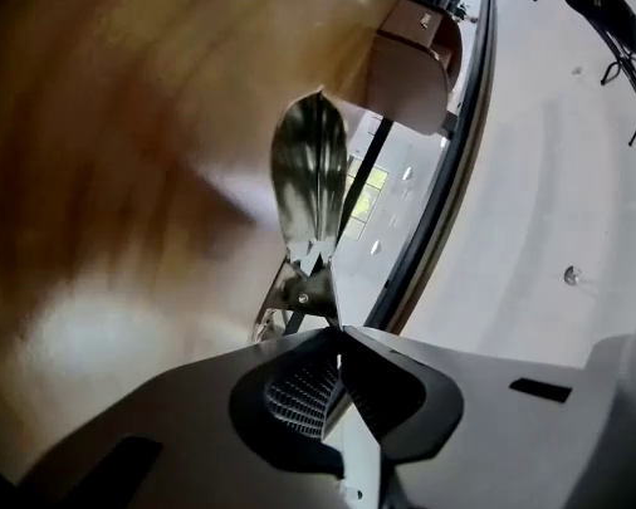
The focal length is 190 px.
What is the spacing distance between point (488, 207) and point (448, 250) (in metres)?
1.42

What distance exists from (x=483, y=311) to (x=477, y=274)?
0.78 m

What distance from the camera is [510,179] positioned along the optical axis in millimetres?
2610

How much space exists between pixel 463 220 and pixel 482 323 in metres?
2.60

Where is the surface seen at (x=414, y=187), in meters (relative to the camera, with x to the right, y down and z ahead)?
(3.214, -2.216, 5.597)

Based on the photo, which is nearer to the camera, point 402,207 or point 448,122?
point 448,122

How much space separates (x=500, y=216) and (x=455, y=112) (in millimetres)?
4085

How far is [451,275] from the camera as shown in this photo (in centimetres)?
371.3

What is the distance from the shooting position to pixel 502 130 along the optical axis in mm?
2819

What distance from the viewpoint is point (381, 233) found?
20.416 feet

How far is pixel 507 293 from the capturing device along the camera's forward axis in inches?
88.09

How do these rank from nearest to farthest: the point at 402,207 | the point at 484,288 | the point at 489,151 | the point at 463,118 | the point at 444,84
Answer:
the point at 444,84 → the point at 463,118 → the point at 484,288 → the point at 489,151 → the point at 402,207

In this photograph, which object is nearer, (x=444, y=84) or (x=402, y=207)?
(x=444, y=84)

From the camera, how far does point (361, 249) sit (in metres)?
6.55

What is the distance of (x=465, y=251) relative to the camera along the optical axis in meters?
3.52

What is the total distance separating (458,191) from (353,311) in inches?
161.47

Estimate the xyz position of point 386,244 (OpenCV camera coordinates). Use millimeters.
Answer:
(2349, -324, 6222)

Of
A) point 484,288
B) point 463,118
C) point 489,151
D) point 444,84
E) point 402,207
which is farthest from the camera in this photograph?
point 402,207

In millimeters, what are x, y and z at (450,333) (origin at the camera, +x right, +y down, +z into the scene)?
(2606, 1663, 3169)

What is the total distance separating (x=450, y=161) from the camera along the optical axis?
1.196ft

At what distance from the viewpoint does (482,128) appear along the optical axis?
32.8 centimetres

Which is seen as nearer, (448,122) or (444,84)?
(444,84)

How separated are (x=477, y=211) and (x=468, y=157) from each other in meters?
4.64
